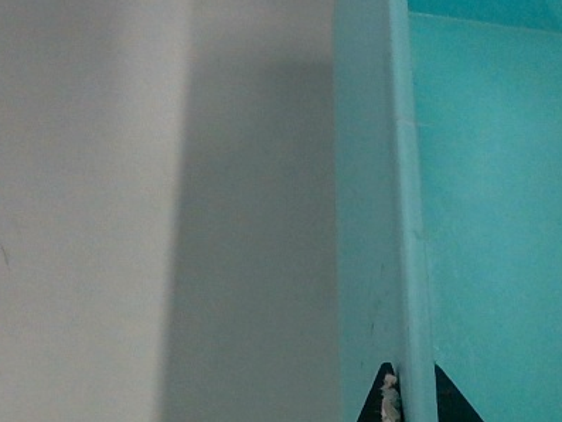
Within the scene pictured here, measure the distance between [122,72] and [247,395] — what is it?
0.477 ft

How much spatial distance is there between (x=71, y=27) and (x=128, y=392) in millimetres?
158

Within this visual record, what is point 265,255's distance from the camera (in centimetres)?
22.6

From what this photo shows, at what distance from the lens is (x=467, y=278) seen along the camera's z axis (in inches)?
7.41

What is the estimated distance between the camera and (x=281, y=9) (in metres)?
0.279

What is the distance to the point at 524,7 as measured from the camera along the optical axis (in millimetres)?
222

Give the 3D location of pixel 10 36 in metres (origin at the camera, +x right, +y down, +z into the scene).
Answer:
(-0.111, -0.072, 0.259)

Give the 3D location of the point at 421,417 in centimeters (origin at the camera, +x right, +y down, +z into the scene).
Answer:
(1.9, 2.8, 7.5)

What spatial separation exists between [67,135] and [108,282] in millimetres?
64

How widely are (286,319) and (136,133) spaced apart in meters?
0.098

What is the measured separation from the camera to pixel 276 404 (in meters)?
0.204

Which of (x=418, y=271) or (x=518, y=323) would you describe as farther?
(x=518, y=323)

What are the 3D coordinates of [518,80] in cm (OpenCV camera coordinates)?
(9.3, -5.2, 22.0)

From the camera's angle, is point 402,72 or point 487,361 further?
point 487,361

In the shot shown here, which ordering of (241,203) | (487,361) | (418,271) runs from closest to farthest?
(418,271) → (487,361) → (241,203)

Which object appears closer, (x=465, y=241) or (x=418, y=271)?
(x=418, y=271)

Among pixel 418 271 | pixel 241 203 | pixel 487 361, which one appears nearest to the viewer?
pixel 418 271

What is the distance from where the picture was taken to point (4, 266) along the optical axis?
21.8 cm

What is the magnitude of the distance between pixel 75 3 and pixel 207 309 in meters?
0.150

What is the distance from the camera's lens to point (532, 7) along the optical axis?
222 millimetres

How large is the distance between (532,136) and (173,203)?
0.142 m

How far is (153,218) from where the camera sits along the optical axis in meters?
0.230

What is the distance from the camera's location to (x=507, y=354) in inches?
7.10
